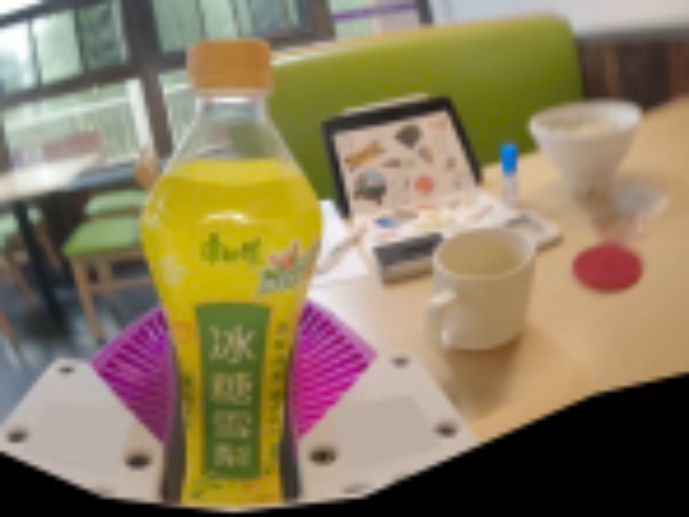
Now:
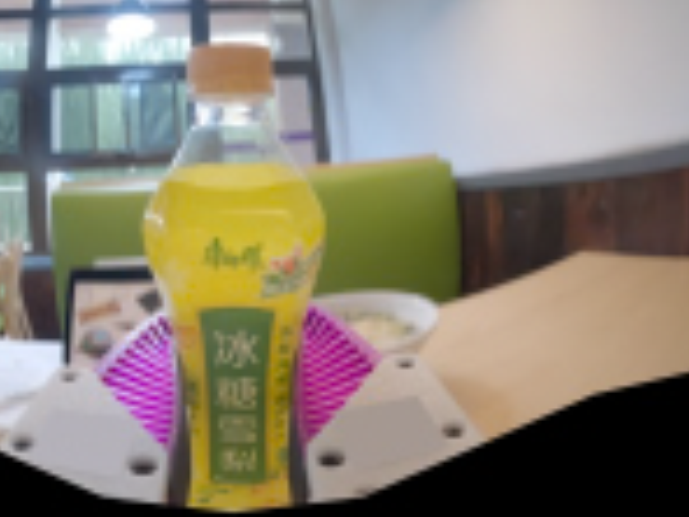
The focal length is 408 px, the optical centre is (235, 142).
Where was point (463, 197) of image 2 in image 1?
[582, 51]
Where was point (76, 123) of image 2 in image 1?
[182, 21]
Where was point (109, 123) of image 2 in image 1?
[216, 15]
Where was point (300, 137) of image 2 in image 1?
[402, 7]
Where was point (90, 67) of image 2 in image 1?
out of view
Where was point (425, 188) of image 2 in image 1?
[553, 41]
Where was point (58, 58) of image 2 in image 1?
out of view
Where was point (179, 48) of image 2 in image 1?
out of view
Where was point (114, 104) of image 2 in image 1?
out of view
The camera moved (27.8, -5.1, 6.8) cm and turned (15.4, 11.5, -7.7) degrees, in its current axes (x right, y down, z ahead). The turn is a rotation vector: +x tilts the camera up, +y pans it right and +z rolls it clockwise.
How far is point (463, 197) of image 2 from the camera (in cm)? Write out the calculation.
Match in image 1: (582, 51)
Lens distortion: too large to triangulate
Estimated depth ≈ 126.8 cm
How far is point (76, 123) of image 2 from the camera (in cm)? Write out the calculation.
Match in image 1: (182, 21)
Lens distortion: too large to triangulate
Estimated depth ≈ 294.5 cm
